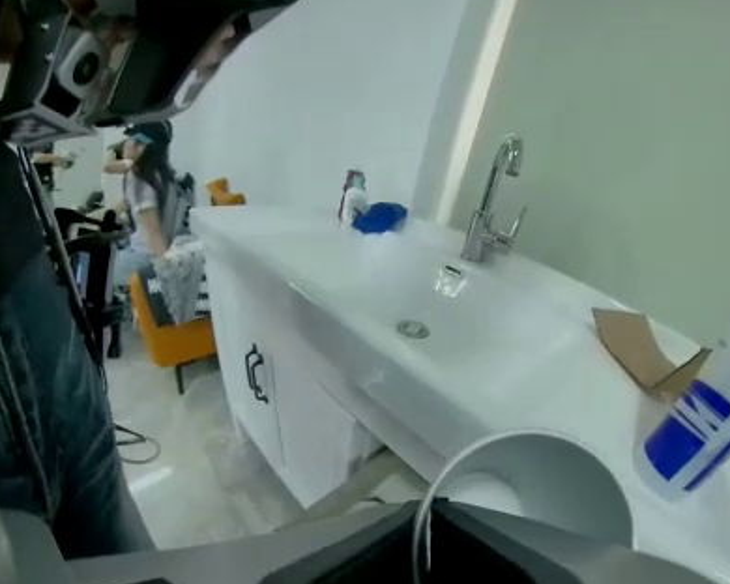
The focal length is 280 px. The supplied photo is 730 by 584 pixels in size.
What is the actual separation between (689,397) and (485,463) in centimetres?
17.4

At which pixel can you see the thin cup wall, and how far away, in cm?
[530,478], 8.9 cm

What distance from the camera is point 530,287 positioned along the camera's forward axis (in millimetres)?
509

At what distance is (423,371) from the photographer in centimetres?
17.9

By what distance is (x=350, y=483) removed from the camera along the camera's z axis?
30.4cm

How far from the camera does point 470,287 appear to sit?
522mm

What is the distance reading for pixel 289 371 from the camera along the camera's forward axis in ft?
1.470

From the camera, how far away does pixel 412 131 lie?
776mm

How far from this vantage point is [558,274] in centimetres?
51.1

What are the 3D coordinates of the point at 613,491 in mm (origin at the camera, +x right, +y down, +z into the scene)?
(98, 76, 65)

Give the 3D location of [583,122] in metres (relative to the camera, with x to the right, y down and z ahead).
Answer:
(0.526, -0.481, 0.574)

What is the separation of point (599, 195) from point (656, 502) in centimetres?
74.3

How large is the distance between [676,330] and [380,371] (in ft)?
2.551

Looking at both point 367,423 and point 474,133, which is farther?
point 474,133

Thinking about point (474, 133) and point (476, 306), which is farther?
point (474, 133)

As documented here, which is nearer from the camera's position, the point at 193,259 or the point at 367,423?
the point at 367,423

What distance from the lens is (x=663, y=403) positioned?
199mm

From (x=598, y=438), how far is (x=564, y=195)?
0.701 m
